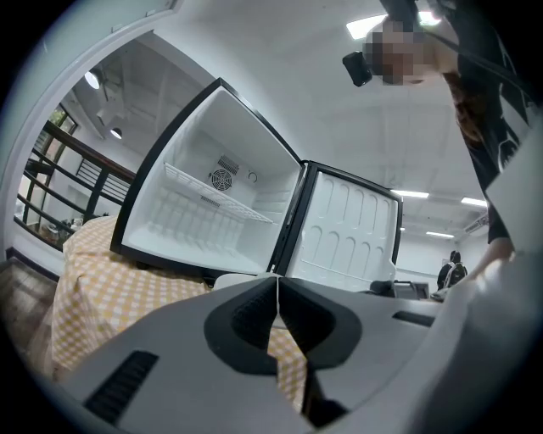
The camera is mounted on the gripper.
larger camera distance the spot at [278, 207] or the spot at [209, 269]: the spot at [278, 207]
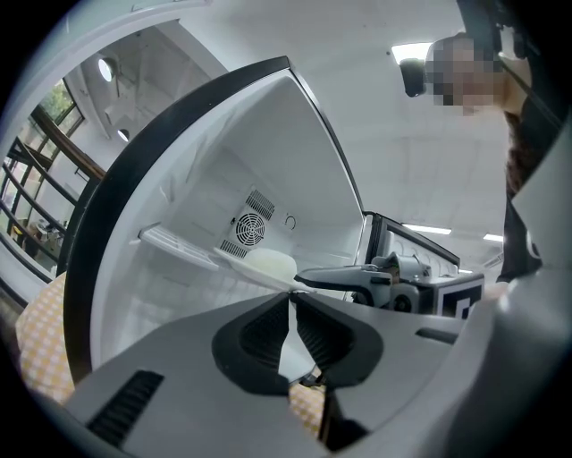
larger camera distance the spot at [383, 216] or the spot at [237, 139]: the spot at [383, 216]
